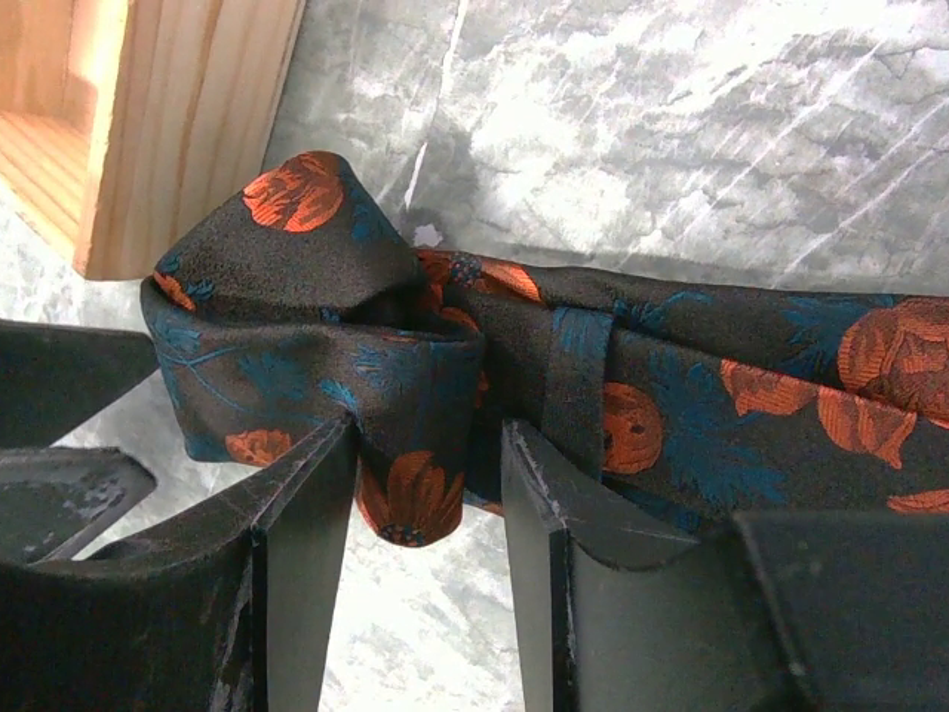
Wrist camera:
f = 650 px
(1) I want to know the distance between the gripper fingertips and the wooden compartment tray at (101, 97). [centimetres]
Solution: 11 centimetres.
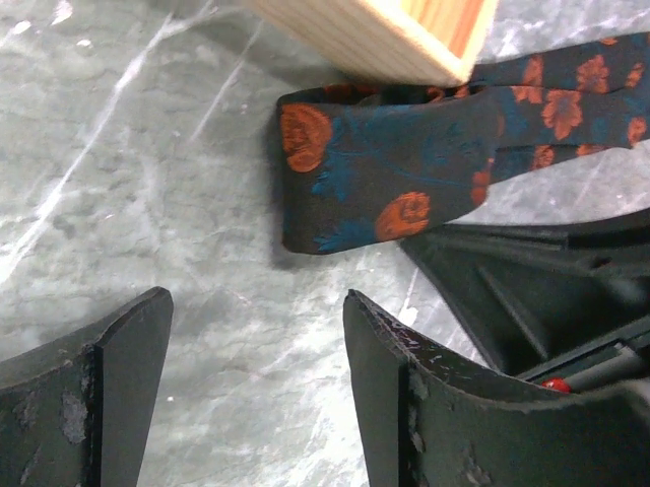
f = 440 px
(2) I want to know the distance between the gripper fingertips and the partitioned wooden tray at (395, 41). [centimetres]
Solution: 10 centimetres.
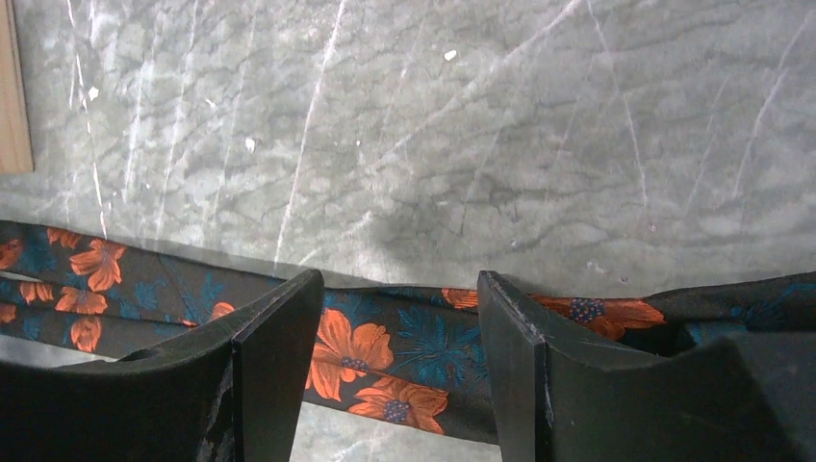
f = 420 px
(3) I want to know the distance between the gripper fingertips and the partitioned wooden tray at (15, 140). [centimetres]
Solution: 26 centimetres.
